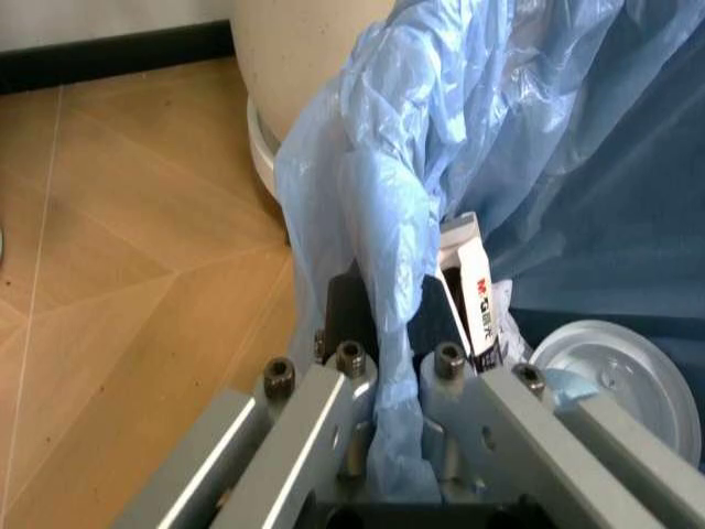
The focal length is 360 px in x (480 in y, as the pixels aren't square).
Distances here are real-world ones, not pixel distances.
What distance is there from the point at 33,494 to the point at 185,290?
24.0 cm

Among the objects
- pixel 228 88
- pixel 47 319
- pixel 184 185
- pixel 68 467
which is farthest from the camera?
pixel 228 88

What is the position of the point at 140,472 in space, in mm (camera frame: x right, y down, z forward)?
(-249, 184, 417)

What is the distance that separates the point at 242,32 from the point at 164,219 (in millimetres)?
293

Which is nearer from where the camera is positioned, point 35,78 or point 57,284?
point 57,284

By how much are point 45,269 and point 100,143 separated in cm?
21.9

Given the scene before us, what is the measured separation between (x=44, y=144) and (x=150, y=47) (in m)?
0.248

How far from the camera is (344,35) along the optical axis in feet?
1.116

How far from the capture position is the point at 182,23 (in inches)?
29.54

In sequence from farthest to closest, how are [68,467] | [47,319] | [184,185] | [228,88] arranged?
[228,88] → [184,185] → [47,319] → [68,467]

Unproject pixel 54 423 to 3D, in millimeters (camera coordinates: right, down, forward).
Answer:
(-365, 148, 434)

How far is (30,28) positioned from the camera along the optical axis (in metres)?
0.676

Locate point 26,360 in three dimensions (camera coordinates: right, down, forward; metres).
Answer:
(-0.430, 0.096, 0.468)

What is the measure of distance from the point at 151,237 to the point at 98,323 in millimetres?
126

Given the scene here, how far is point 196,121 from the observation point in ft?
2.320

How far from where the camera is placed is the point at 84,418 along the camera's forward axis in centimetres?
43.9

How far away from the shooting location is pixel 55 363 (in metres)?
0.469

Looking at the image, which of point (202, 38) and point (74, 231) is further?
point (202, 38)

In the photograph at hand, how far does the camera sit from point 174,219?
1.944ft

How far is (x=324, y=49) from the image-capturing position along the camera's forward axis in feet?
1.162

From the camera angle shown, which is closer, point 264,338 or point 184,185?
point 264,338

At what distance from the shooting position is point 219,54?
0.797 meters

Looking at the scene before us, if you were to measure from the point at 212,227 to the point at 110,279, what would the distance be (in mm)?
157
